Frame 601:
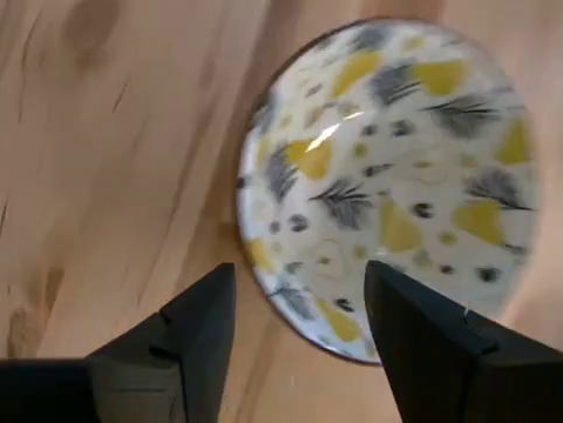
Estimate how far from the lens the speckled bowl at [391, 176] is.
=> About 192 mm
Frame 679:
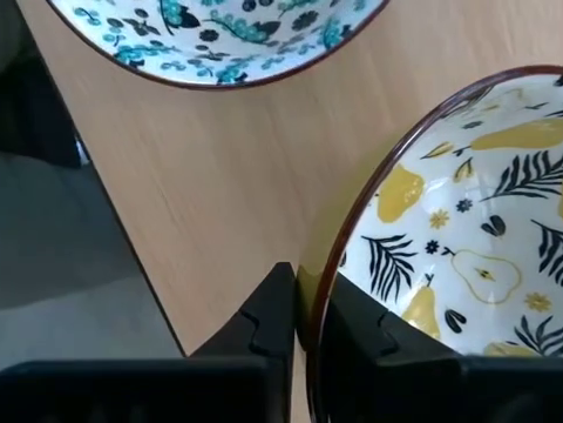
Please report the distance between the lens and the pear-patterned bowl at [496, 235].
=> About 145 mm
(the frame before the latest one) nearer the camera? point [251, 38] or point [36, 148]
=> Point [36, 148]
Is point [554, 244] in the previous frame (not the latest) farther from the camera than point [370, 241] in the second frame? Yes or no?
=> Yes
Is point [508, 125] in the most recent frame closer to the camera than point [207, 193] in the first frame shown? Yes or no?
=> Yes
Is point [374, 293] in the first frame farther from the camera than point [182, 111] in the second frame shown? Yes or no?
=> No
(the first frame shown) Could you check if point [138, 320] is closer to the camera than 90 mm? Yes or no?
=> No
